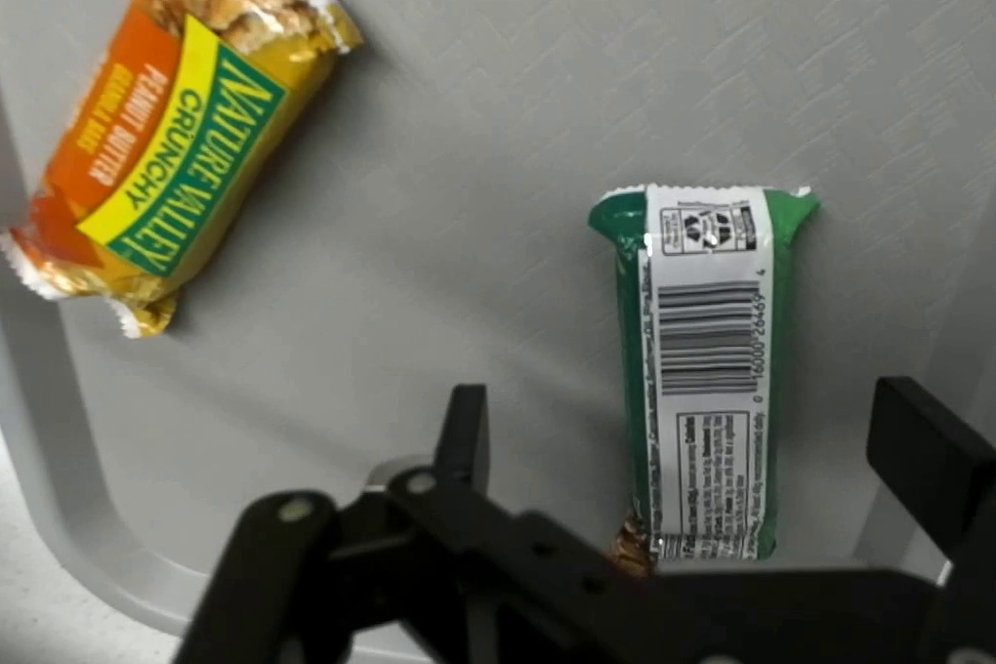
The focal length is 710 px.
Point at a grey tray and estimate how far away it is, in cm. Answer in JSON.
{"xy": [406, 279], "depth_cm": 21.0}
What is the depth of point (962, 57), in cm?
16.6
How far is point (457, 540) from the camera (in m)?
0.096
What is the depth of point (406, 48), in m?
0.180
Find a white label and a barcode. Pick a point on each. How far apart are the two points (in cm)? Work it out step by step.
White label: at (706, 255), depth ≈ 17.4 cm
Barcode: at (710, 313), depth ≈ 18.0 cm
Difference across the image ≈ 1.4 cm
Depth difference = 18.0 - 17.4 = 0.6 cm
Distance = √(difference across the image² + depth difference²) = √(1.4² + 0.6²) = 1.5 cm
